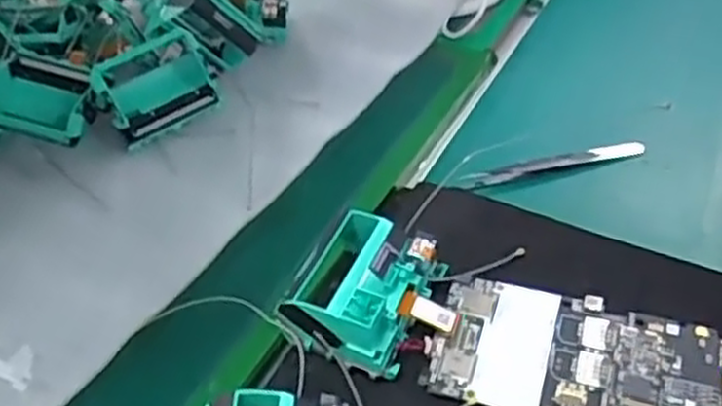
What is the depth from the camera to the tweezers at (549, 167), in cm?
49.9
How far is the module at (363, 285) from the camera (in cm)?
36.9
